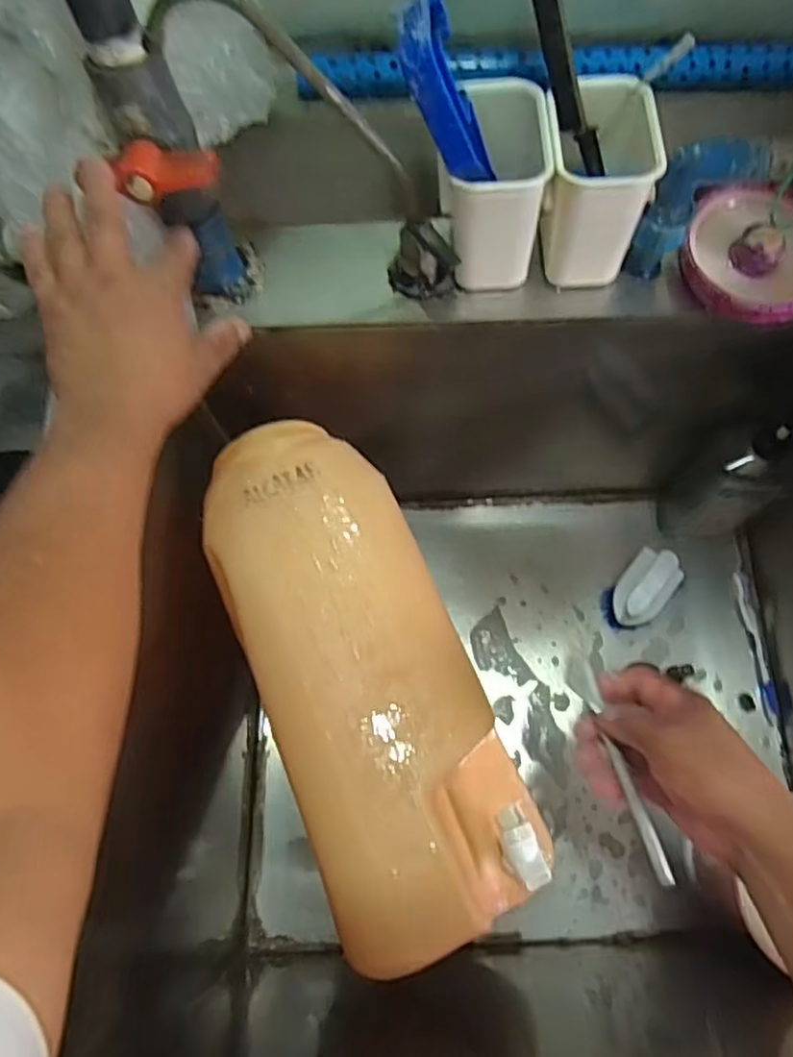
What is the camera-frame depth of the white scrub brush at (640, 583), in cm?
81.6
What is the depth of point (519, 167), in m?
0.459
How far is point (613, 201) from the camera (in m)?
0.465
